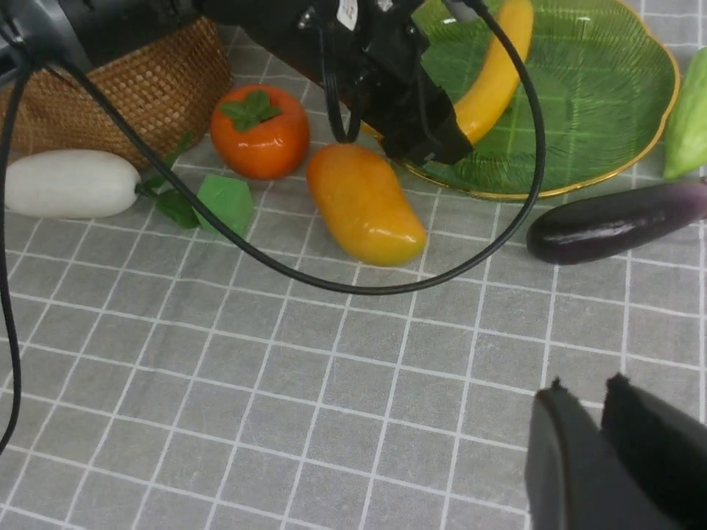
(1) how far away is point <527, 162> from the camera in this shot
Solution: 553 mm
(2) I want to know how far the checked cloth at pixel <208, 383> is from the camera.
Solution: 482 mm
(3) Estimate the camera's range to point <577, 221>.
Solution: 475 mm
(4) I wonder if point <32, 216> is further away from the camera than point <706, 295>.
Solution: yes
